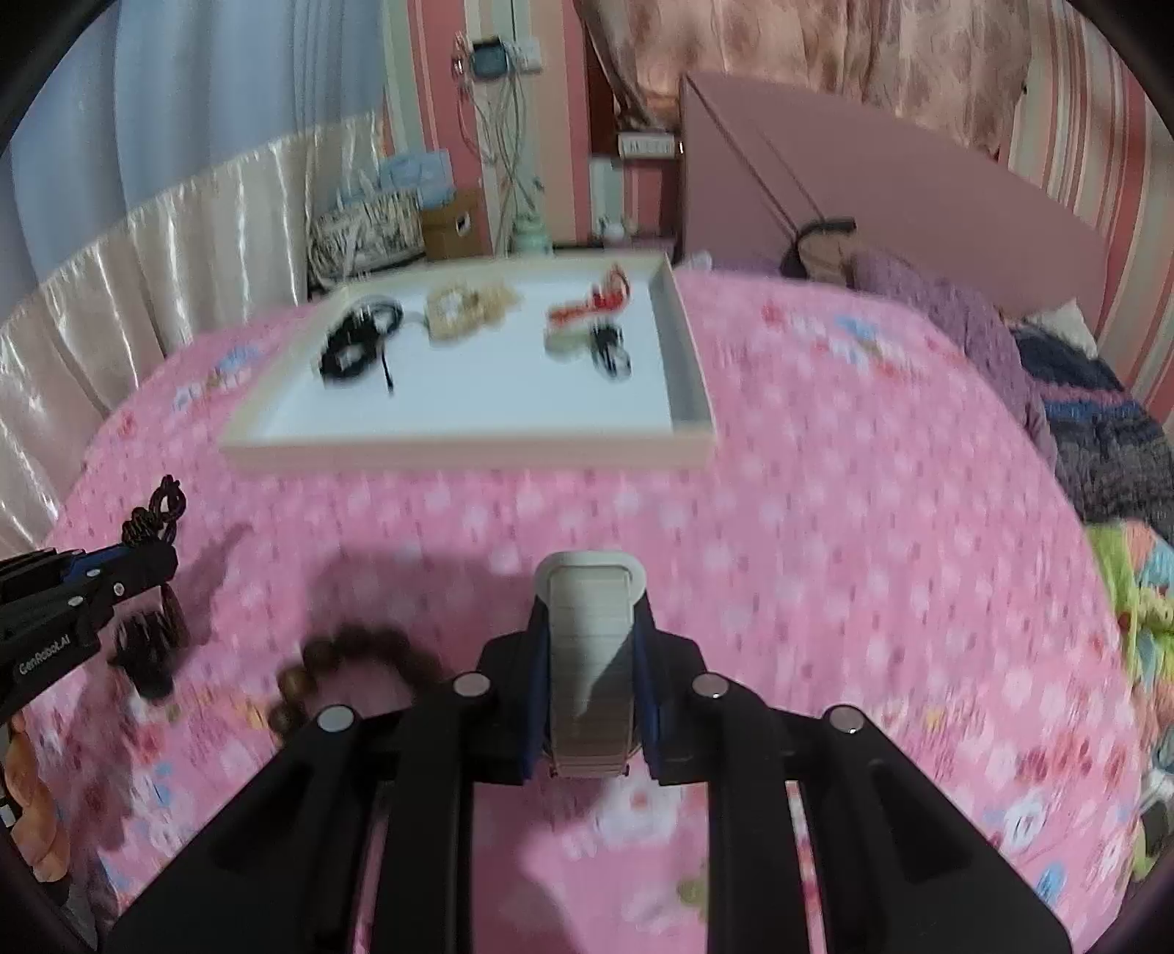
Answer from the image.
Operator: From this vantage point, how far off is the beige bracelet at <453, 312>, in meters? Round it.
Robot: 0.36 m
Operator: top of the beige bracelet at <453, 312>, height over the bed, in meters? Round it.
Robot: 0.03 m
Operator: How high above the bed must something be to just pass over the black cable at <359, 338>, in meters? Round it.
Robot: 0.03 m
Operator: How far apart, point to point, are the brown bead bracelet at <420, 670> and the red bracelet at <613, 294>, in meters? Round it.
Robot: 0.33 m
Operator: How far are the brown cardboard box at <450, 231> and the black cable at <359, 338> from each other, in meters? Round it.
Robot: 0.77 m
